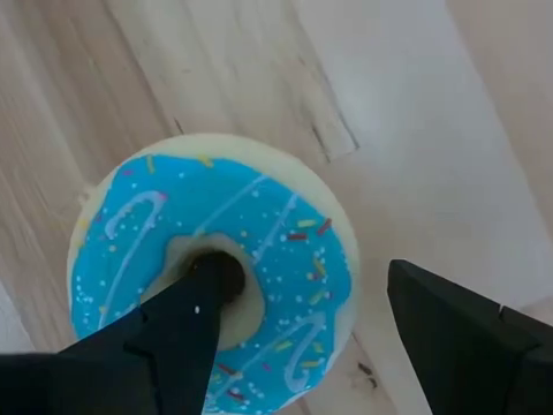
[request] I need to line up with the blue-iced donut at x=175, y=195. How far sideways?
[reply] Left by 0.03 m.
